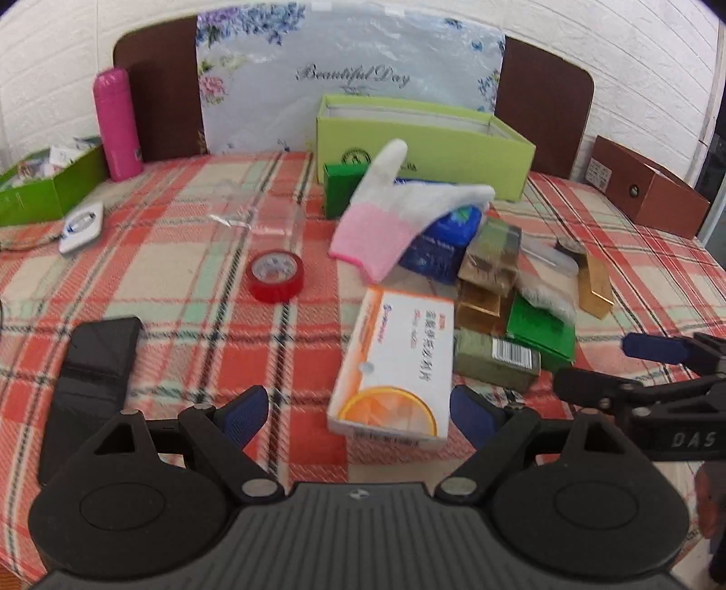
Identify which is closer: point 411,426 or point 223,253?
point 411,426

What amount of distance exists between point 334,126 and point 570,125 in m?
0.47

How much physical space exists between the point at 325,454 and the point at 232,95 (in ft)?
1.68

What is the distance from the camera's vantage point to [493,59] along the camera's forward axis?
40.4cm

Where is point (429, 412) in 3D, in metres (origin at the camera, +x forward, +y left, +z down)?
(0.176, -0.038, 0.057)

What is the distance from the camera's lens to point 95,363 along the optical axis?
0.19 m

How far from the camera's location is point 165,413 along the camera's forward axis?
179 millimetres

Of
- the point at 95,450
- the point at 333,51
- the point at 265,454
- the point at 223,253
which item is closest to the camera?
the point at 95,450

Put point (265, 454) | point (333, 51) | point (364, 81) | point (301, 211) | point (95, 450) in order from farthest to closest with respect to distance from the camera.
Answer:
point (364, 81) → point (333, 51) → point (301, 211) → point (265, 454) → point (95, 450)

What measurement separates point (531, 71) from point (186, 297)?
1.999 ft

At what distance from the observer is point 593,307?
0.27 m

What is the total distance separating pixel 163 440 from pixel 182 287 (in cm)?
20.7

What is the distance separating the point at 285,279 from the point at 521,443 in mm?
211

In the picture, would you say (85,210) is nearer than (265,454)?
No

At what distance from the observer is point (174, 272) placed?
271 millimetres

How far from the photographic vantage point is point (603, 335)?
259mm

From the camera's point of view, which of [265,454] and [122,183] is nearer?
[265,454]

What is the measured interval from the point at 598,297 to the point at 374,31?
0.46 metres

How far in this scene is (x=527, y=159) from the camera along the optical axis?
0.37 m

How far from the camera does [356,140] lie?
35.6 cm

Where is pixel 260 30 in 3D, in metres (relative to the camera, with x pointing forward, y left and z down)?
(0.355, 0.143, -0.405)

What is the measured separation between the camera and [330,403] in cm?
17.9

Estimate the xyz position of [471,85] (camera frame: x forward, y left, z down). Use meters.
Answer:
(0.438, -0.182, -0.358)
